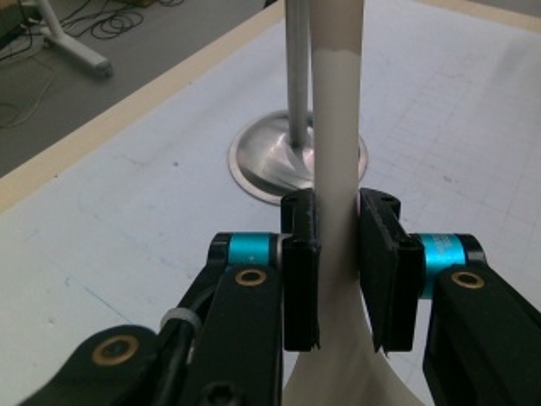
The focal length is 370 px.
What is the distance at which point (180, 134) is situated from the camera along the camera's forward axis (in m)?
0.43

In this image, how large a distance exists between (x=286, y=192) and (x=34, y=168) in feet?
0.94

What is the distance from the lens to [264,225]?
0.34 meters

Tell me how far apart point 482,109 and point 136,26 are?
192.6 centimetres

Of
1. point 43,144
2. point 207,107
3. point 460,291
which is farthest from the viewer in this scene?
point 43,144

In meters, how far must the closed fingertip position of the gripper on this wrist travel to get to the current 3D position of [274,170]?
0.27

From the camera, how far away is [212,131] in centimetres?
43.1

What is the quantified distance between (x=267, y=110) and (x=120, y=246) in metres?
0.23

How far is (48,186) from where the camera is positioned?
0.39 metres

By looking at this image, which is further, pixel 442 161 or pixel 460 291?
pixel 442 161

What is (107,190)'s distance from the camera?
37.9cm

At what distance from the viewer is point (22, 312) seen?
303 mm

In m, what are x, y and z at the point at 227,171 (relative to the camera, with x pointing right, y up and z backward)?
(-0.044, 0.033, -0.388)

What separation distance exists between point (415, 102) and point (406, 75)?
2.37 inches

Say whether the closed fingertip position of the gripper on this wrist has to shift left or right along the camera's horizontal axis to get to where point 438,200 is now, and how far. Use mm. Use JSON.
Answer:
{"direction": "right", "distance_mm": 146}

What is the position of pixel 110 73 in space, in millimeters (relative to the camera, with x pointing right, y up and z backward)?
(-692, 565, -1646)

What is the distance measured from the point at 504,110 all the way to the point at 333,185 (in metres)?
0.45

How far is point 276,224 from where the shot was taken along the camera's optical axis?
34.0 centimetres

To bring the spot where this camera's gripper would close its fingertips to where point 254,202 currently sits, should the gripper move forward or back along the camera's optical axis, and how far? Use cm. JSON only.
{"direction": "forward", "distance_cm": 24.8}

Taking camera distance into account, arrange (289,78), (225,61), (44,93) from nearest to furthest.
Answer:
1. (289,78)
2. (225,61)
3. (44,93)

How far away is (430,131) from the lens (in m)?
0.41

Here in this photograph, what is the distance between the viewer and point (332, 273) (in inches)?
4.04

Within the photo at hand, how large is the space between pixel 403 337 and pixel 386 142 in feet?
1.18

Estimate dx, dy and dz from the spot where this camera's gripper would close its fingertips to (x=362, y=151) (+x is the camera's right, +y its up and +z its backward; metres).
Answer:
(0.084, 0.064, -0.291)

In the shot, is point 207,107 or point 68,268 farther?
point 207,107

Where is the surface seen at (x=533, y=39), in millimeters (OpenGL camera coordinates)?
(410, 255, -534)

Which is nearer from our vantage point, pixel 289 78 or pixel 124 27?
pixel 289 78
